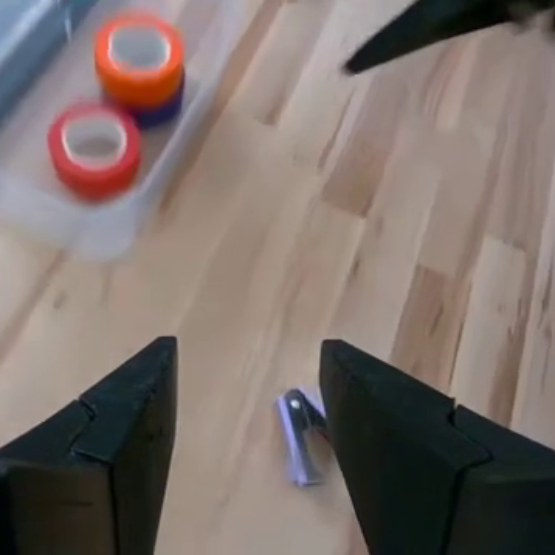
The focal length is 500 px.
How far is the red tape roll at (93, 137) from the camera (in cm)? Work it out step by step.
Actual size ~ 6.9 cm
Opposite edges: (94, 103), (94, 200)
Size in pixels = 200 - 103 = 97 px
Depth = focal length * actual size / size in pixels = 500 * 6.9 / 97 = 35.6 cm
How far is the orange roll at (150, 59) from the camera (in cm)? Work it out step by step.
Actual size ~ 6.0 cm
Opposite edges: (95, 59), (183, 59)
Size in pixels = 183 - 95 = 88 px
Depth = focal length * actual size / size in pixels = 500 * 6.0 / 88 = 34.1 cm
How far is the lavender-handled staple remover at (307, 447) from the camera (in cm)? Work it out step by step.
Actual size ~ 5.5 cm
Opposite edges: (297, 389), (314, 482)
Size in pixels = sqrt((314 - 297)**2 + (482 - 389)**2) = 95 px
Depth = focal length * actual size / size in pixels = 500 * 5.5 / 95 = 28.9 cm
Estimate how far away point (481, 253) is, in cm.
38.0
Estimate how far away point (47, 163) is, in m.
0.359
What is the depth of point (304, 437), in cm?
29.6
